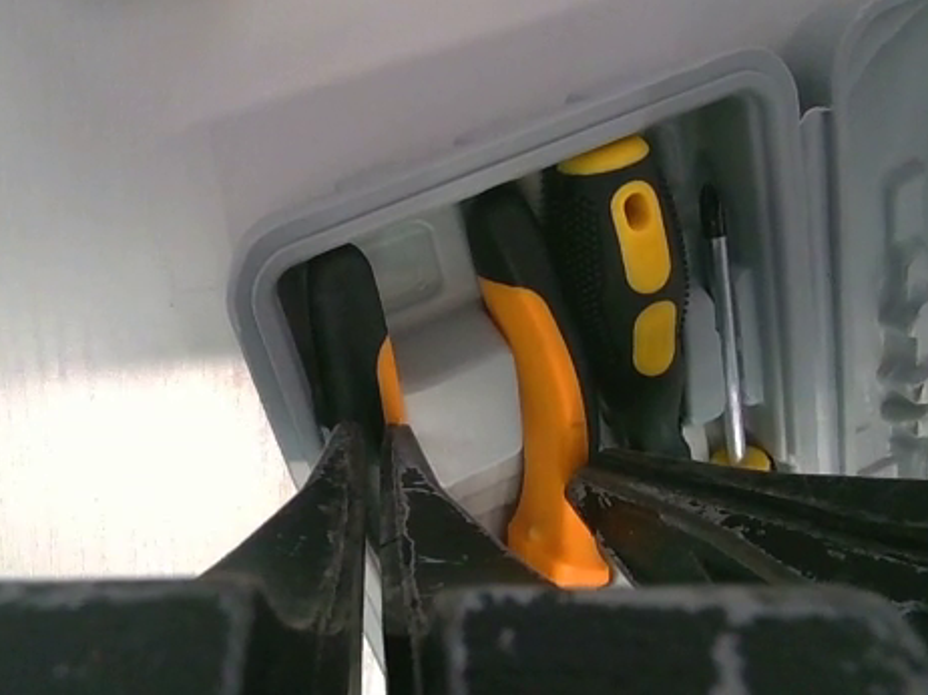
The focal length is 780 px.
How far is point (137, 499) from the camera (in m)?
0.169
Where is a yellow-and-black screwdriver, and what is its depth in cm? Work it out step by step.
Pixel: (613, 234)
Edges: (576, 322), (685, 288)
Span in pixels = √((685 − 576)² + (322 − 288)²) = 114 px
Actual span ≈ 2.3 cm
Depth = focal length × actual span ÷ span in pixels = 780 × 2.3 ÷ 114 = 15.7 cm
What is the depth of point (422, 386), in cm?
15.9
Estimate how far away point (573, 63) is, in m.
0.160
